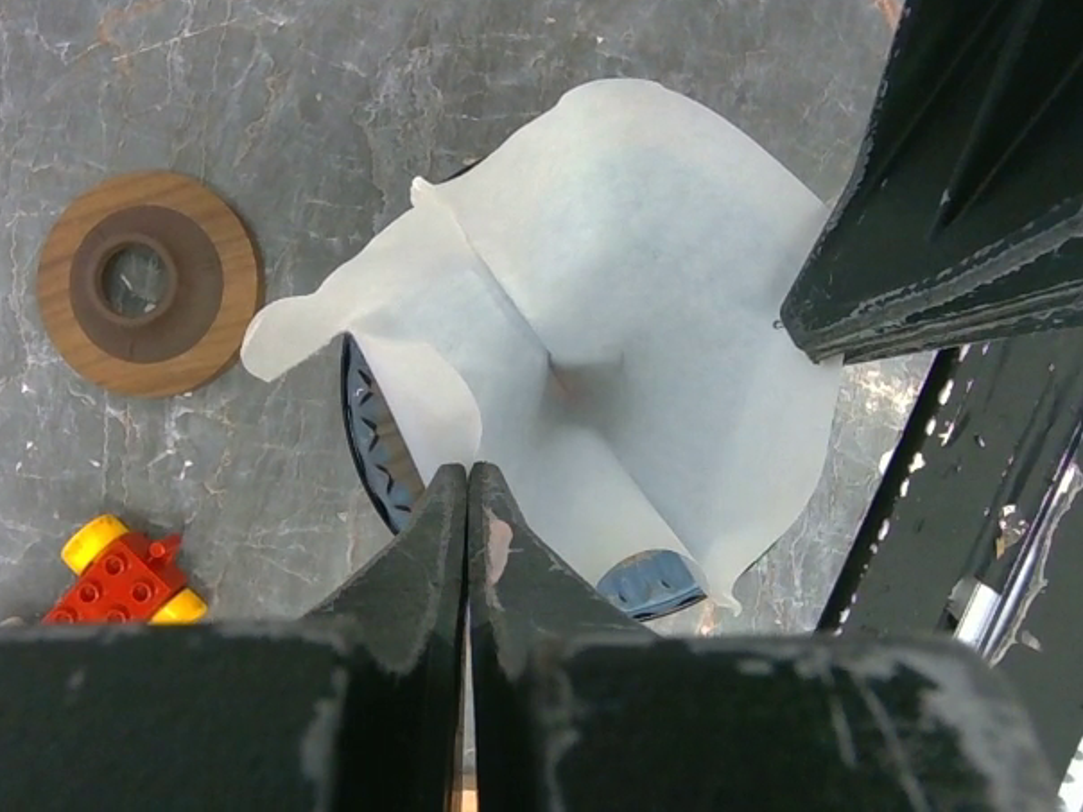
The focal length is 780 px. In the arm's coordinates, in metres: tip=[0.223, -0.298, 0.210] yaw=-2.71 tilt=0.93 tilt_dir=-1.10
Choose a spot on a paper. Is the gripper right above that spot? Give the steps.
Paper: pixel (558, 302)
Going straight down, the gripper lands at: (499, 447)
Gap right in the picture ~ 0.018 m
Gap up in the picture ~ 0.038 m
Picture right, in the arm's axes = (cos(yaw), sin(yaw)) = (cos(-2.71), sin(-2.71)) = (-0.908, -0.418)
Picture up, in the arm's axes = (-sin(yaw), cos(yaw)) = (0.418, -0.908)
Move = gap right * picture right + gap up * picture up = 0.018 * (-0.908, -0.418) + 0.038 * (0.418, -0.908) = (0.000, -0.042) m
New position = tip + move = (0.223, -0.298) + (0.000, -0.042) = (0.223, -0.340) m
Length of the move = sqrt(0.000**2 + (-0.042)**2) = 0.042 m
Lined up (within 0.02 m)? 0.042 >= 0.02, so no
